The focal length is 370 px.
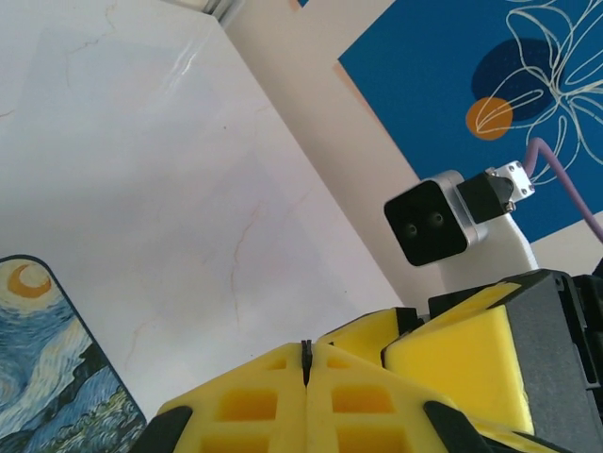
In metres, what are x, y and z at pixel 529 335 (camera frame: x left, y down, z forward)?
(-0.070, 0.034, 0.113)

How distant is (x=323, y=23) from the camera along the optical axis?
626 mm

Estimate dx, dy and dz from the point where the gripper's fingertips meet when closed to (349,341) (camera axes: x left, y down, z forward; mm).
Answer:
(-20, 18, 78)

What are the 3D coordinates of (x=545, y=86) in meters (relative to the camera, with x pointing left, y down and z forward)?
(-0.327, -0.187, 0.493)

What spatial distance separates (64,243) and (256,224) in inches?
8.68

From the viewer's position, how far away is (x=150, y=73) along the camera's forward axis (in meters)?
0.47

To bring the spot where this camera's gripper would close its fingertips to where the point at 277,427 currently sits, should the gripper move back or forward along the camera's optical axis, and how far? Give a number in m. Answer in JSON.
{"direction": "back", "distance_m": 0.036}

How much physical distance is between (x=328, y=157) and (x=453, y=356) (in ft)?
1.93

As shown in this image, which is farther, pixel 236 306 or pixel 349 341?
pixel 236 306

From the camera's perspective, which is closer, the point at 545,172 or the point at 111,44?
the point at 111,44

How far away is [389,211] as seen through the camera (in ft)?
0.71

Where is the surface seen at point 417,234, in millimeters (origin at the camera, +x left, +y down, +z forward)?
(-64, 5, 205)

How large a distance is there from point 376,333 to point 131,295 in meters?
0.23

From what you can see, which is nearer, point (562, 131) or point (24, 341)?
point (24, 341)

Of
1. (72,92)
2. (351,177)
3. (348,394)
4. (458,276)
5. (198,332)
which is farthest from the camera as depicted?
(351,177)

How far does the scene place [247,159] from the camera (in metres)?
0.52

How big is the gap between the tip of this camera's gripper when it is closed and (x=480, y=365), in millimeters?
52

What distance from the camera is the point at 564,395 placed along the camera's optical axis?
11.2cm

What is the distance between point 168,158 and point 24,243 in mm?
180

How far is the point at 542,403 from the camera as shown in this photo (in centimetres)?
10.6

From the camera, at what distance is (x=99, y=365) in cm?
20.5

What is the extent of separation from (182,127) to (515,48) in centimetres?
45.9

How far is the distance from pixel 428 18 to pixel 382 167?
0.758 feet

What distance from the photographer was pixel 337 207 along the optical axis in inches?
24.97

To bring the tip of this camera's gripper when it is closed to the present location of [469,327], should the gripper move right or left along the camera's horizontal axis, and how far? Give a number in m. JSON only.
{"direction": "right", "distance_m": 0.048}

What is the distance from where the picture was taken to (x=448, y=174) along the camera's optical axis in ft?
0.63

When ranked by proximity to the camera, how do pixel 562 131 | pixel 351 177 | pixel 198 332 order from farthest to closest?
pixel 351 177 > pixel 562 131 > pixel 198 332
